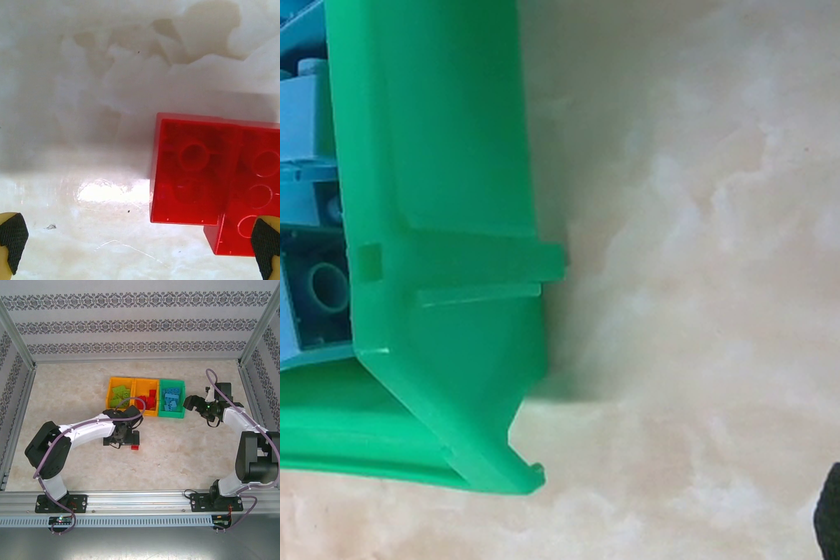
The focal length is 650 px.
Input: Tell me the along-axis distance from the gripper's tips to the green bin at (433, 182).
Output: 5.8 cm
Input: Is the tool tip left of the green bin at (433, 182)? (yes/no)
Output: no
